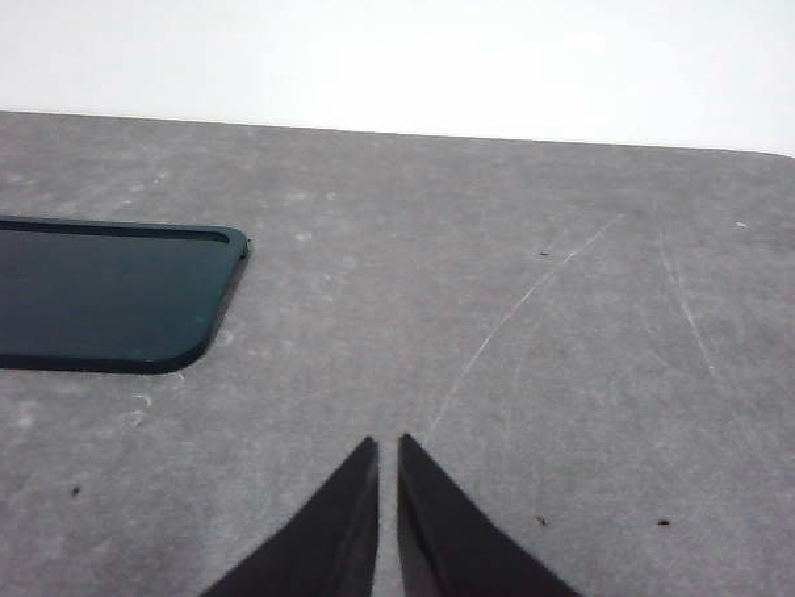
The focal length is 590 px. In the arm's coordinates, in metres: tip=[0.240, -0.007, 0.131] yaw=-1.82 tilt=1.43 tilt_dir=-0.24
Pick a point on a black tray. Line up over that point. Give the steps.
Black tray: at (87, 291)
Spot straight below the gripper: below the image
Gap right in the image ≈ -0.183 m
Gap up in the image ≈ 0.230 m
Image right, in the arm's axes = (cos(yaw), sin(yaw)) = (cos(-1.82), sin(-1.82)) = (-0.247, -0.969)
Image up, in the arm's axes = (-sin(yaw), cos(yaw)) = (0.969, -0.247)
Move = gap right × image right + gap up × image up = -0.183 × (-0.247, -0.969) + 0.230 × (0.969, -0.247) = (0.268, 0.121) m
Goal = tip + move = (0.240, -0.007) + (0.268, 0.121) = (0.508, 0.114) m
Distance to move = √(0.268² + 0.121²) = 0.294 m
Lined up before the move (within 0.02 m)? 0.294 ≥ 0.02, so no
